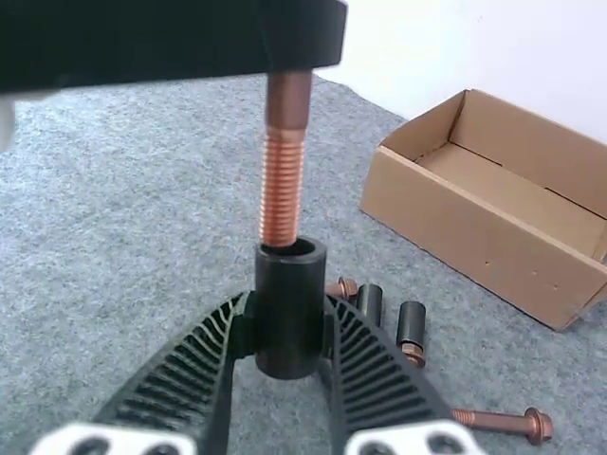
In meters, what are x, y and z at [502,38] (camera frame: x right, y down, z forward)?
(0.195, -0.195, 0.442)

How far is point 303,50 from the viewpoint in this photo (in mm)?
87

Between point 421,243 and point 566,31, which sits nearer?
point 421,243

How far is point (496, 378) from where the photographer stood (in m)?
0.287

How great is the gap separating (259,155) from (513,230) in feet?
0.794

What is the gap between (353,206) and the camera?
1.288 ft

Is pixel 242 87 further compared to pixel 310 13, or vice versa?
pixel 242 87

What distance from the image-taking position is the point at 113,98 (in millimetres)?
464

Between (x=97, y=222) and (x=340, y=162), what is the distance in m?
0.232

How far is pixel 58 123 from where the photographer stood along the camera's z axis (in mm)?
417

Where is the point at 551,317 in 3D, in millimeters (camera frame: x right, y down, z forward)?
(176, 66, 317)

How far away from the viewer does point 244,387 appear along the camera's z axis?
25.8cm

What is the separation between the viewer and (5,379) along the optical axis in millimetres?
241

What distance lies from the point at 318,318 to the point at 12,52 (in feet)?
0.307

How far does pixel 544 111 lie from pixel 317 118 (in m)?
0.242

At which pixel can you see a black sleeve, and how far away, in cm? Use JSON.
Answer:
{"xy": [289, 313], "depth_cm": 12.0}

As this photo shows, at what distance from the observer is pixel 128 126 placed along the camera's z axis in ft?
1.414

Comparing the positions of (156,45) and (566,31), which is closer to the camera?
(156,45)
